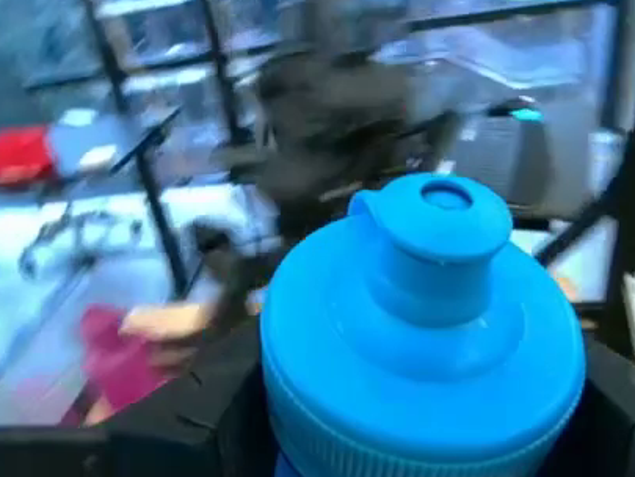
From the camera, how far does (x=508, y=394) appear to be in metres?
0.073

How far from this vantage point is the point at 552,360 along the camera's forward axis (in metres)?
0.077

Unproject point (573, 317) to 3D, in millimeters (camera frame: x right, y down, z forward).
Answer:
(43, 13, 83)

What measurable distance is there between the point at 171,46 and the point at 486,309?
2689mm

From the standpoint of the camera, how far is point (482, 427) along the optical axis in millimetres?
70

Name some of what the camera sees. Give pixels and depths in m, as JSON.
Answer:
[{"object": "bottle", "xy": [424, 361], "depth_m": 0.074}]

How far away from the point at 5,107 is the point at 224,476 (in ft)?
11.339

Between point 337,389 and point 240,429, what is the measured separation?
0.055 feet

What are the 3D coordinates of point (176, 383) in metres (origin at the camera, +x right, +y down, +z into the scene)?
(-0.019, 0.020, 0.070)

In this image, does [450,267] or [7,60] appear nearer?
[450,267]

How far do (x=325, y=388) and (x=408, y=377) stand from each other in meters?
0.012

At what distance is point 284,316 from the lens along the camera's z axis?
0.082 metres

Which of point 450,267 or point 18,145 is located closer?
point 450,267

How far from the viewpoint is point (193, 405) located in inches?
2.81

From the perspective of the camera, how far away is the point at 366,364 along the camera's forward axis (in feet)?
0.248

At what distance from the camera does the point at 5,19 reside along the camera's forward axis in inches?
107.16

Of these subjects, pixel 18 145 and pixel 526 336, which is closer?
pixel 526 336

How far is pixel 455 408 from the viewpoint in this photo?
7.2cm
